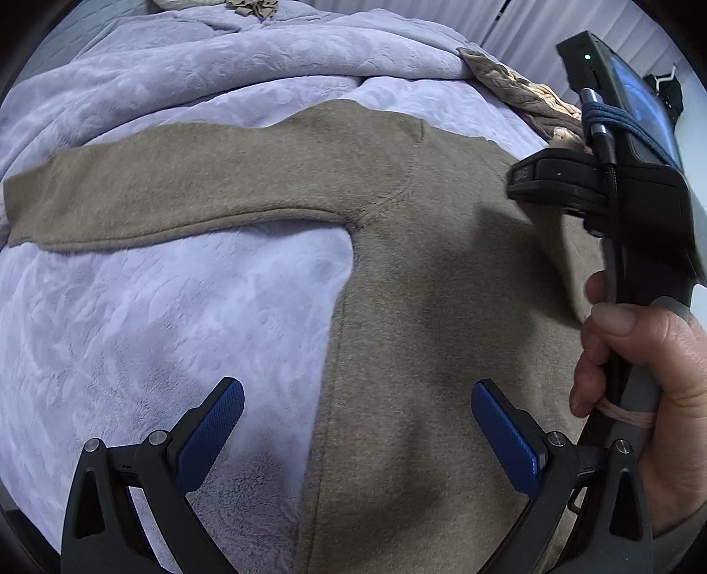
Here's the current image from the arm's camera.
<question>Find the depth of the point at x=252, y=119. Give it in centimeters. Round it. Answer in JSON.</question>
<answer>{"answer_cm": 22}</answer>
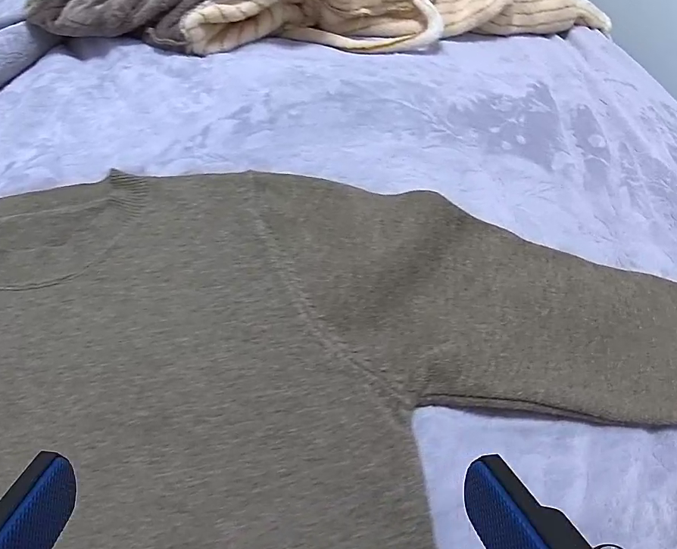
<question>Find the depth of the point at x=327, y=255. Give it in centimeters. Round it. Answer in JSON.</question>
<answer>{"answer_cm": 28}</answer>
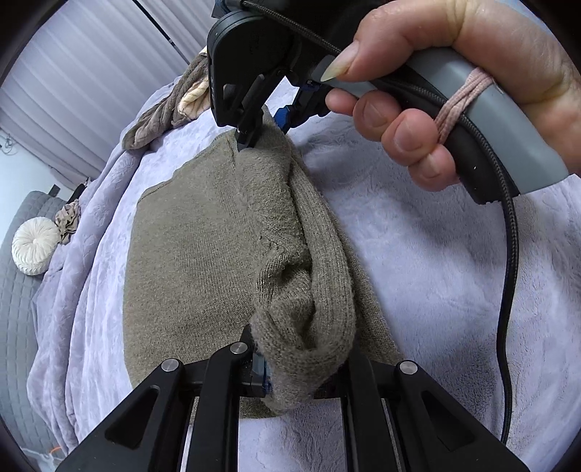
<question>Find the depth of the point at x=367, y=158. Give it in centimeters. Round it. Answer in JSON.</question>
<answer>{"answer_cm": 16}</answer>
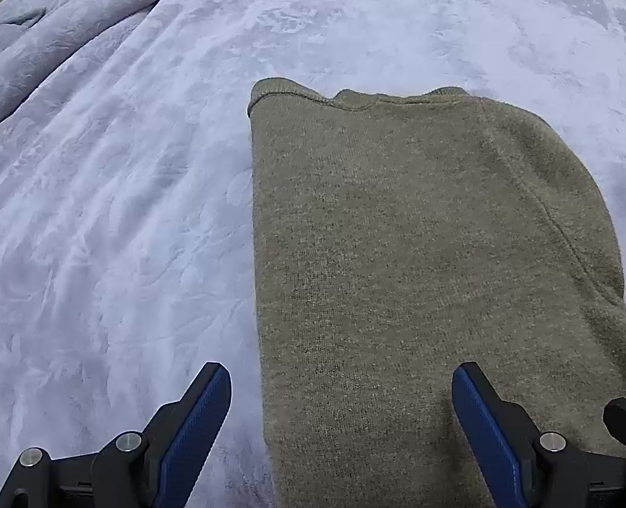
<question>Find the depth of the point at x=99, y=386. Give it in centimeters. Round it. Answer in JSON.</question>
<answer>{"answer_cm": 19}</answer>
